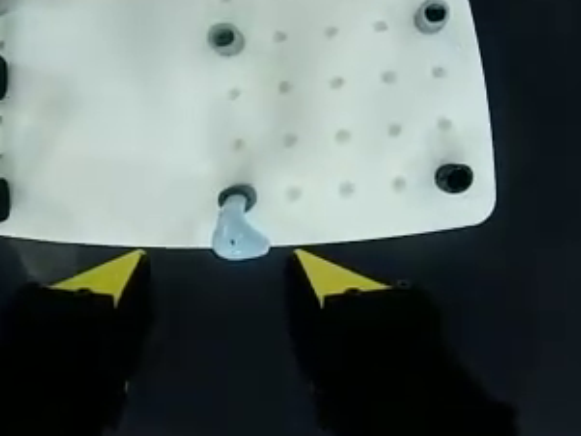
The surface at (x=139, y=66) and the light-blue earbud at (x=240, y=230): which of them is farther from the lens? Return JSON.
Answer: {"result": "surface at (x=139, y=66)"}
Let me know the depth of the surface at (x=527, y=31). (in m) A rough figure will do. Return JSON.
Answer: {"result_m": 0.14}
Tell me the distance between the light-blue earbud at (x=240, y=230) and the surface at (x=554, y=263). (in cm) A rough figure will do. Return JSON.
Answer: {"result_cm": 14}
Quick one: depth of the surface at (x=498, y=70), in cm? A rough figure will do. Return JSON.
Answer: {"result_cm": 14}
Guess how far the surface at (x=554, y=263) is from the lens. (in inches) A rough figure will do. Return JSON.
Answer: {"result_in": 6}
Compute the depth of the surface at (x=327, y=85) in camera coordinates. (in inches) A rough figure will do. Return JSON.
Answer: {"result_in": 6}
